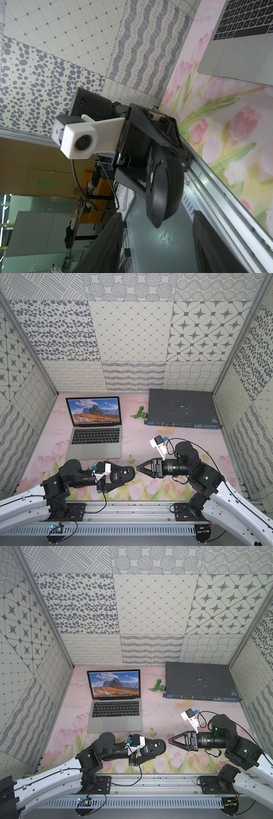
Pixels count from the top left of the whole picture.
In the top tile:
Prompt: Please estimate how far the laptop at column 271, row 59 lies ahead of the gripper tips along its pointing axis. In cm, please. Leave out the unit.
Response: 26.5

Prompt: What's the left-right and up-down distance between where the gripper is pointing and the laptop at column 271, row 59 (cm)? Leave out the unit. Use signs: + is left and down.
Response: -22.1, -7.5

